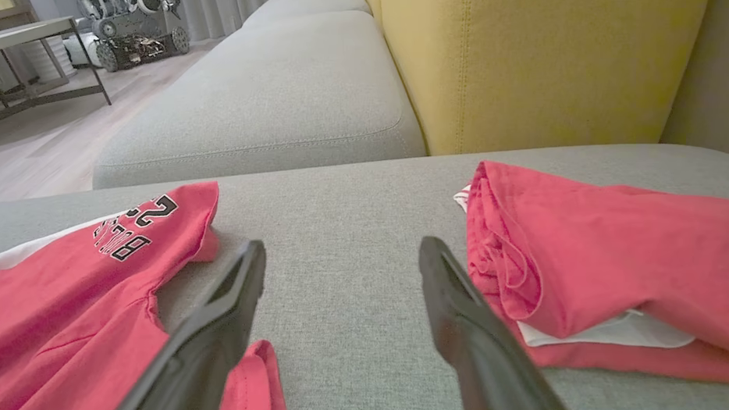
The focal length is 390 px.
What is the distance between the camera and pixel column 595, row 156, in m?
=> approx. 0.415 metres
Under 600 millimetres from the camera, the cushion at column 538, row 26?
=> yes
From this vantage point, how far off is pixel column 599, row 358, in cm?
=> approx. 19.6 centimetres
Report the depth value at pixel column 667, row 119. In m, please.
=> approx. 0.547 metres
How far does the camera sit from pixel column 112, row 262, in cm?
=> approx. 25.4 centimetres
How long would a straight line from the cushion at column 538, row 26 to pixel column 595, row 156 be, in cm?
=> approx. 16.3 centimetres
